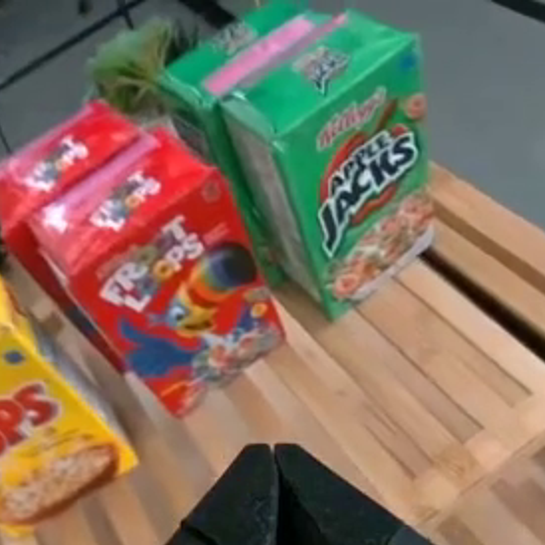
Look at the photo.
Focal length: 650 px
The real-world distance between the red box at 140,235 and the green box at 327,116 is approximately 8.6 centimeters.
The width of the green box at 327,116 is 7.8 centimeters.
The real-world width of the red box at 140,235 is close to 7.4 centimeters.
